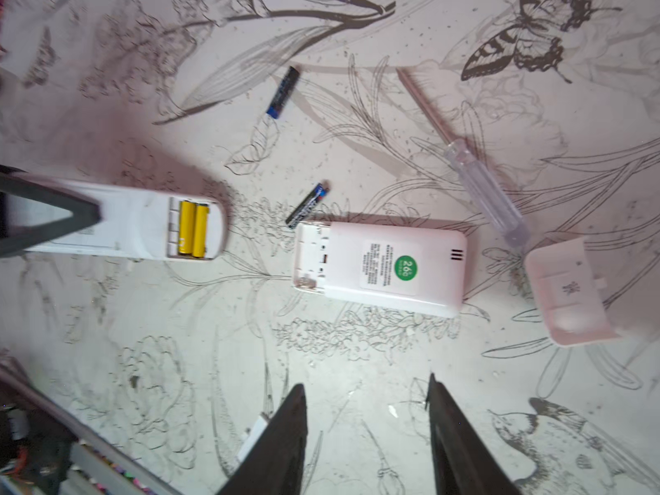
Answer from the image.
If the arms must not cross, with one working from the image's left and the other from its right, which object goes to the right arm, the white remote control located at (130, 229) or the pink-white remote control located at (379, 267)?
The pink-white remote control.
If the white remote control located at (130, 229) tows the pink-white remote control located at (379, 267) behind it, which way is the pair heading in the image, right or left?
Left.
